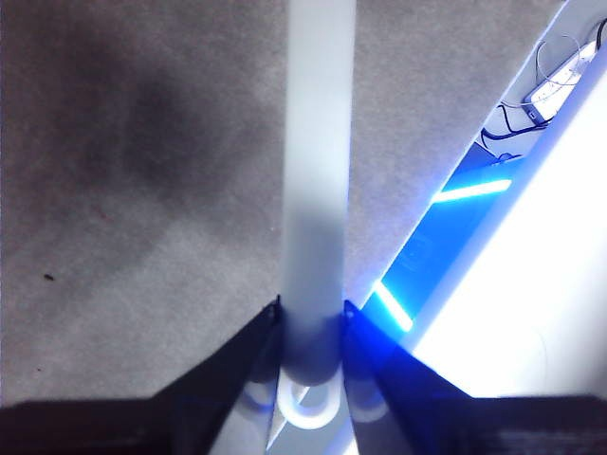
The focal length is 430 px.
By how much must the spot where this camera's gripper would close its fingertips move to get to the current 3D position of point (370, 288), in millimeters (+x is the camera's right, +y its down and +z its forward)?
(34, 7, 111)

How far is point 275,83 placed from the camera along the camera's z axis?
0.755ft

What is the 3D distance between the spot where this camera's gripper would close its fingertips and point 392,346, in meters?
0.04

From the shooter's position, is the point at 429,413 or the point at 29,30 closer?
the point at 429,413

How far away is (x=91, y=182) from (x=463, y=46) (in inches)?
8.36

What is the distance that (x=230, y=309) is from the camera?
0.24 meters

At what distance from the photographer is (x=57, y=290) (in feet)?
0.74

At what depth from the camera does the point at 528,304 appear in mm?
261

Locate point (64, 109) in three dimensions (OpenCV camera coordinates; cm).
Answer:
(-12.5, -6.0, 22.0)

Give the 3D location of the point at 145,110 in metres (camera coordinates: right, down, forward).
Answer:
(-0.085, -0.061, 0.224)

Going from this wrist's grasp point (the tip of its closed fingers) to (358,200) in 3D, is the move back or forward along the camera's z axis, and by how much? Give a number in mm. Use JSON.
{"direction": "forward", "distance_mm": 106}

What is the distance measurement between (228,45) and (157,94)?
4.5 centimetres

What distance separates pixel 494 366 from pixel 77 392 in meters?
0.24

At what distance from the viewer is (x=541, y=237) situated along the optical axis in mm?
257

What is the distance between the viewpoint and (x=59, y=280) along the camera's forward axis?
226mm

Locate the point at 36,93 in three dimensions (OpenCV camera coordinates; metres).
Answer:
(-0.139, -0.068, 0.218)

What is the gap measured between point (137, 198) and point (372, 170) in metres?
0.13

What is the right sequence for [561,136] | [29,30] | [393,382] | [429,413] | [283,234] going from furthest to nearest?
[561,136], [29,30], [283,234], [393,382], [429,413]

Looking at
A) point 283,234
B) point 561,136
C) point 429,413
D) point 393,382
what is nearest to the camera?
point 429,413

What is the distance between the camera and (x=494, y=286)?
0.842 ft

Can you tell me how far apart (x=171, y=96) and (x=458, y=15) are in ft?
0.53

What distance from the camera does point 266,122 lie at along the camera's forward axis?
0.758 ft

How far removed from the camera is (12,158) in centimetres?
21.9

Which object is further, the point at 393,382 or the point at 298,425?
the point at 298,425

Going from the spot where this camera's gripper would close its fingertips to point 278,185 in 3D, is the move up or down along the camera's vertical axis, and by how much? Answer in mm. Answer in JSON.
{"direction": "up", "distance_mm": 50}

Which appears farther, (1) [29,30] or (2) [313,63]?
(1) [29,30]

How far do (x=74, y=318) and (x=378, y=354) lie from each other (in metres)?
0.19
